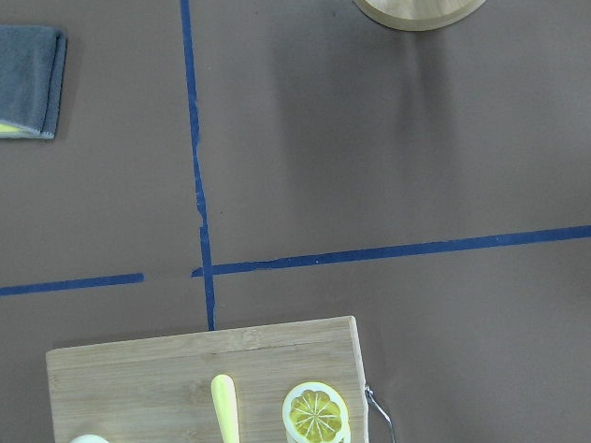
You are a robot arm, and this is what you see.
Of the two, point (439, 168) and point (175, 133), which is closest to the camera?
point (439, 168)
how far is it point (199, 394) to point (175, 133)
(Unit: cm) Number only.
26.6
In this image, is point (46, 421) over 21cm away from the camera? (yes/no)
yes
